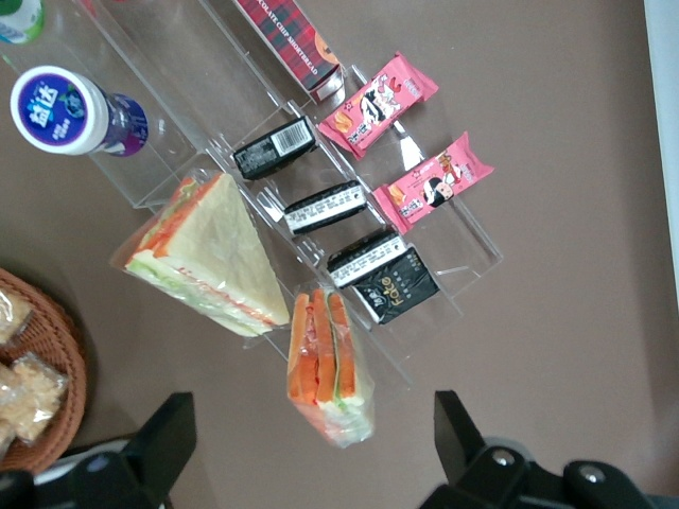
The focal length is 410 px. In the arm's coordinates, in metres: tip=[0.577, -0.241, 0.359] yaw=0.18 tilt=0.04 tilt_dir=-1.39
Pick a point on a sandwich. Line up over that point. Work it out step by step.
Sandwich: at (202, 253)
Where the gripper would land: (334, 272)
Offset right in the picture ≈ -0.085 m
Offset up in the picture ≈ 0.035 m
Picture right, in the arm's axes = (cos(yaw), sin(yaw)) = (cos(0.18), sin(0.18)) = (0.984, 0.179)
Picture up, in the arm's axes = (-sin(yaw), cos(yaw)) = (-0.179, 0.984)
Move = offset right · picture right + offset up · picture up = -0.085 · (0.984, 0.179) + 0.035 · (-0.179, 0.984) = (-0.090, 0.019) m
New position = tip + move = (0.577, -0.241) + (-0.090, 0.019) = (0.487, -0.222) m
Distance to move = √((-0.090)² + 0.019²) = 0.092 m
Lined up already (within 0.02 m)? 0.092 ≥ 0.02, so no
